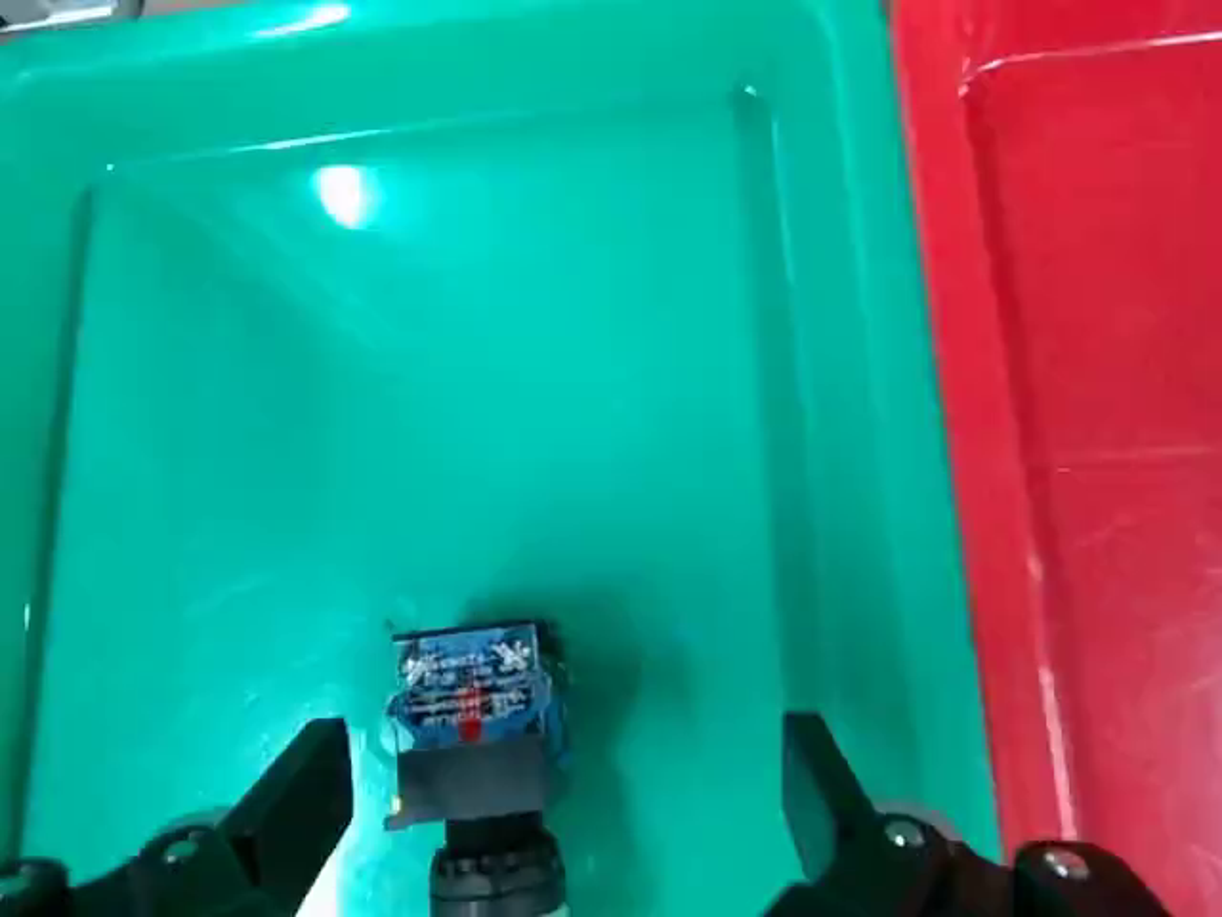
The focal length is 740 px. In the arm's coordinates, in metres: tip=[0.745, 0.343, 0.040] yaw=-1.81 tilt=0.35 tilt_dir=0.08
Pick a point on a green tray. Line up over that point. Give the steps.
Green tray: at (426, 314)
Where the gripper would land: (592, 706)
Error right in the image ≈ -0.047 m
Error up in the image ≈ 0.106 m
Image right, in the arm's axes = (cos(yaw), sin(yaw)) = (cos(-1.81), sin(-1.81)) = (-0.237, -0.972)
Image up, in the arm's axes = (-sin(yaw), cos(yaw)) = (0.972, -0.237)
Move = error right · image right + error up · image up = -0.047 · (-0.237, -0.972) + 0.106 · (0.972, -0.237) = (0.114, 0.021) m
New position = tip + move = (0.745, 0.343) + (0.114, 0.021) = (0.859, 0.364) m
Length of the move = √(0.114² + 0.021²) = 0.116 m
Lined up to begin with (within 0.02 m)? 0.116 ≥ 0.02, so no
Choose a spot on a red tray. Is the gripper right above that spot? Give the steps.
Red tray: at (1066, 115)
Where the gripper would land: (592, 706)
Error right in the image ≈ 0.128 m
Error up in the image ≈ 0.153 m
Image right, in the arm's axes = (cos(yaw), sin(yaw)) = (cos(-1.81), sin(-1.81)) = (-0.237, -0.972)
Image up, in the arm's axes = (-sin(yaw), cos(yaw)) = (0.972, -0.237)
Move = error right · image right + error up · image up = 0.128 · (-0.237, -0.972) + 0.153 · (0.972, -0.237) = (0.118, -0.161) m
New position = tip + move = (0.745, 0.343) + (0.118, -0.161) = (0.863, 0.182) m
Length of the move = √(0.118² + (-0.161)²) = 0.200 m
Lined up (within 0.02 m)? 0.200 ≥ 0.02, so no
